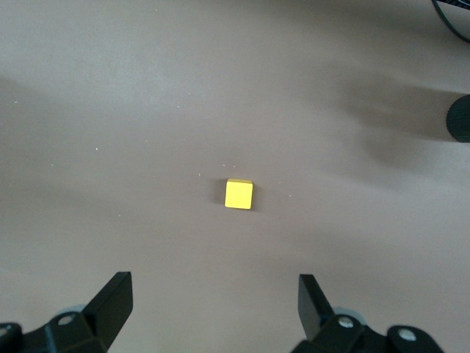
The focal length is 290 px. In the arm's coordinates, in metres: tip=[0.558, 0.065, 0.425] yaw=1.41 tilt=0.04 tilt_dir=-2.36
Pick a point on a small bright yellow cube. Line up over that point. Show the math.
Small bright yellow cube: at (239, 194)
Where the gripper would land: (235, 190)
Error right in the image ≈ 0.006 m
Error up in the image ≈ -0.008 m
Image right, in the arm's axes = (cos(yaw), sin(yaw)) = (cos(1.41), sin(1.41)) = (0.160, 0.987)
Image up, in the arm's axes = (-sin(yaw), cos(yaw)) = (-0.987, 0.160)
Move = error right · image right + error up · image up = 0.006 · (0.160, 0.987) + (-0.008) · (-0.987, 0.160) = (0.009, 0.005) m
Target = tip + move = (0.558, 0.065) + (0.009, 0.005) = (0.567, 0.070) m
Distance to move = √(0.009² + 0.005²) = 0.010 m
Lined up already (within 0.02 m)? 0.010 < 0.02, so yes
